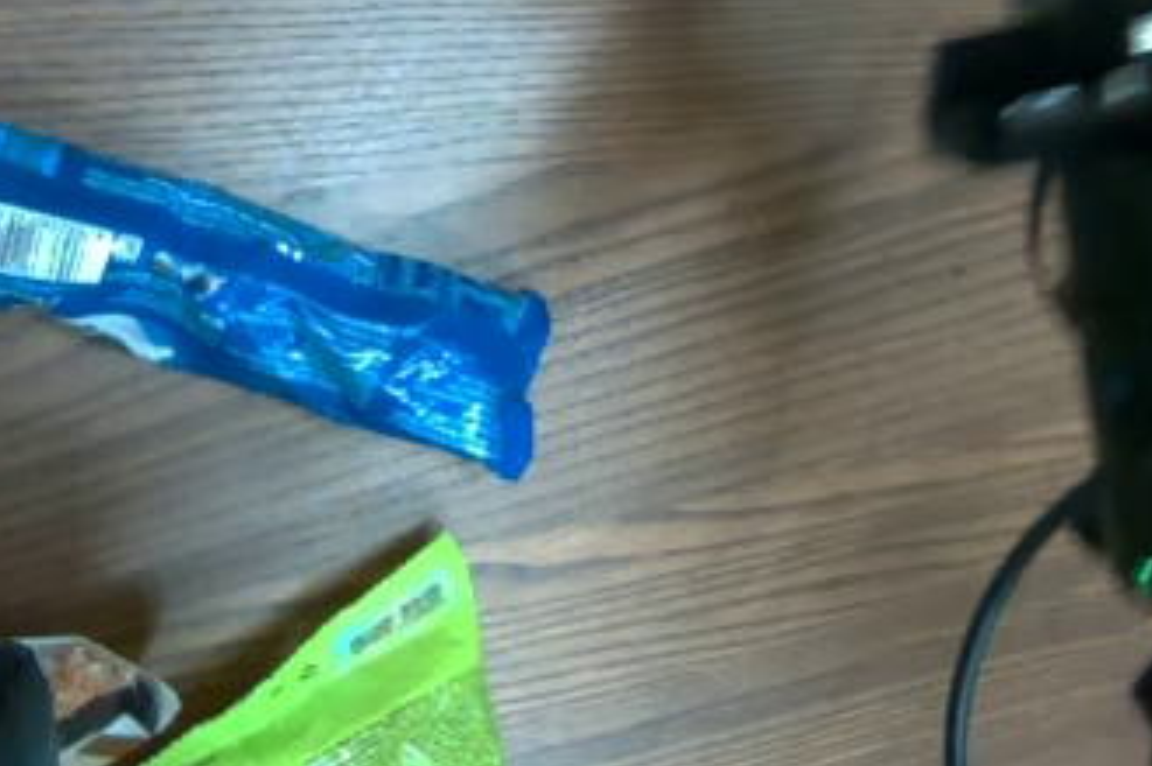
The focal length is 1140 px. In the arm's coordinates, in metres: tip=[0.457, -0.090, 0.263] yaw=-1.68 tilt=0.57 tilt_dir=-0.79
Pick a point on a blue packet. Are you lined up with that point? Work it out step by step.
Blue packet: at (5, 218)
Going straight down, the gripper lands at: (302, 398)
Offset right in the image ≈ -0.075 m
Offset up in the image ≈ 0.049 m
Image right, in the arm's axes = (cos(yaw), sin(yaw)) = (cos(-1.68), sin(-1.68)) = (-0.109, -0.994)
Image up, in the arm's axes = (-sin(yaw), cos(yaw)) = (0.994, -0.109)
Move = offset right × image right + offset up × image up = -0.075 × (-0.109, -0.994) + 0.049 × (0.994, -0.109) = (0.057, 0.069) m
New position = tip + move = (0.457, -0.090) + (0.057, 0.069) = (0.514, -0.021) m
Distance to move = √(0.057² + 0.069²) = 0.089 m
Lined up (within 0.02 m)? 0.089 ≥ 0.02, so no
